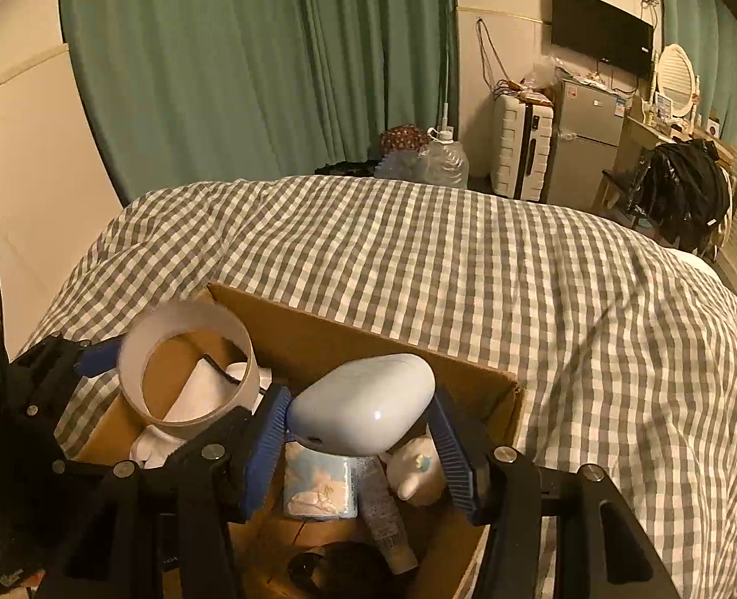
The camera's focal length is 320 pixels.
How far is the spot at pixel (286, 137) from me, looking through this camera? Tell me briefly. 154.4 centimeters from the camera.
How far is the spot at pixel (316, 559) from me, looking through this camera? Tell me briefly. 13.8 centimeters from the camera.
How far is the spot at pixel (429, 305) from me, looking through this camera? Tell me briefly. 29.6 centimeters from the camera.
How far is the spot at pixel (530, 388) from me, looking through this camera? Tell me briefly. 23.3 centimeters from the camera.
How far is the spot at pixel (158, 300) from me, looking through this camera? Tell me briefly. 28.5 centimeters from the camera.
